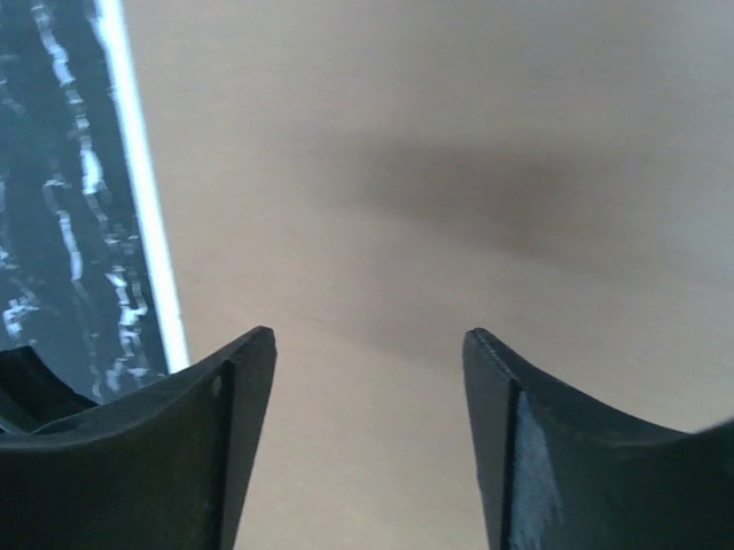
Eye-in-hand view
Of the point at (582, 405) and the point at (489, 116), which one is farther from the camera? The point at (489, 116).
Distance of the point at (413, 72) relative to the point at (489, 116)? Give it in cm. Don't use digits. Three centimetres.
At what distance from the camera does the point at (570, 148) appear? Give it in cm. Don't use digits. Seventeen centimetres.
How far is the point at (374, 83) from where the picture was taken? Give it in cm. Don't use digits. Twenty centimetres.
How much distance separates the camera from the point at (497, 220)? Give it in cm. Don't use digits. Twenty centimetres.
